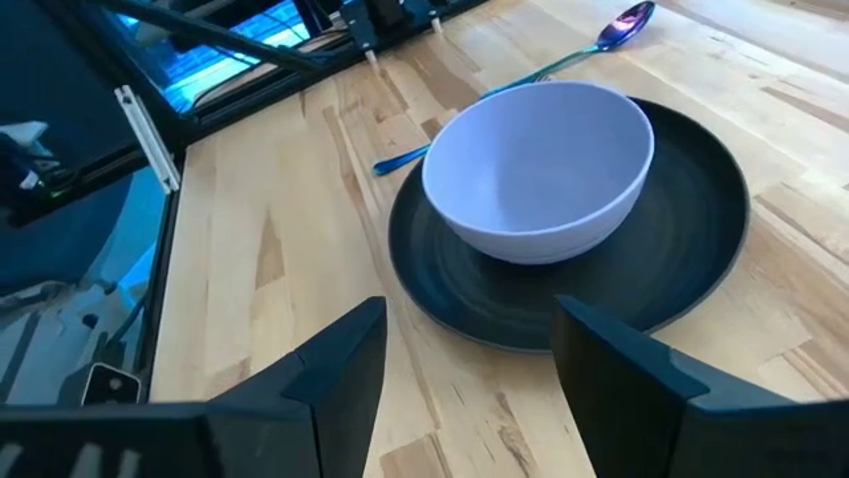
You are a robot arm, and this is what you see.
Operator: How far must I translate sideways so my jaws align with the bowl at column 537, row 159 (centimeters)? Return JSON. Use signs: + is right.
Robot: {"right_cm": 7.5}
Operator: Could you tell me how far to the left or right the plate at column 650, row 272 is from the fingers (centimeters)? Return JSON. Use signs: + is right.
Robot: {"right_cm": 13.7}
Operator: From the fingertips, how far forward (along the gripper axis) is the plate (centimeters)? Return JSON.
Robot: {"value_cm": 17.1}
